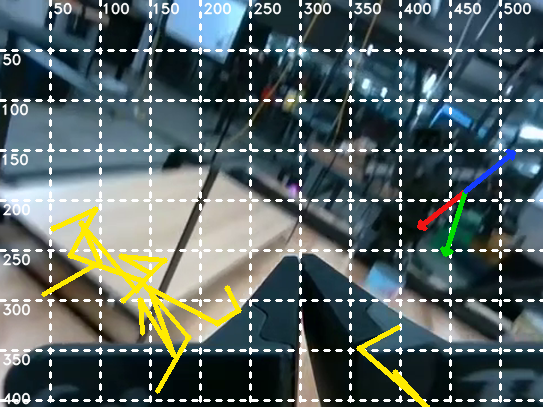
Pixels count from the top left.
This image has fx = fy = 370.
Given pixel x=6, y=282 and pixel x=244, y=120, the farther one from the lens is pixel x=244, y=120.
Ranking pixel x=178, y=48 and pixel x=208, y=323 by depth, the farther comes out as pixel x=178, y=48.
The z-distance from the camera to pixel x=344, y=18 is 4.57 m.
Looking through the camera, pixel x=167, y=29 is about 5.00 m away.
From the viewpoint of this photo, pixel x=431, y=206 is 0.67 m away.
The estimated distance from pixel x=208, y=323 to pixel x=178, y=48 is 5.46 m.
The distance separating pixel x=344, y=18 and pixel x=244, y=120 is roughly 1.76 m.
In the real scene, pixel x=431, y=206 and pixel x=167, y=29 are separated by 5.23 m, point to point.
